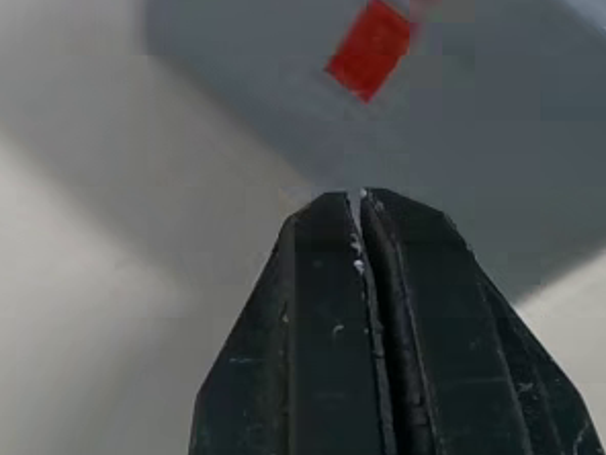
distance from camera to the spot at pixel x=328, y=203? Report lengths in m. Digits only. 0.089
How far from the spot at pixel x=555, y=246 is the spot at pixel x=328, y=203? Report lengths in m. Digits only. 0.034
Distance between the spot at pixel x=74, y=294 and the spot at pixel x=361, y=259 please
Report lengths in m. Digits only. 0.056
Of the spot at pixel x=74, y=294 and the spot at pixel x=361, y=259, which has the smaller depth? spot at pixel x=361, y=259
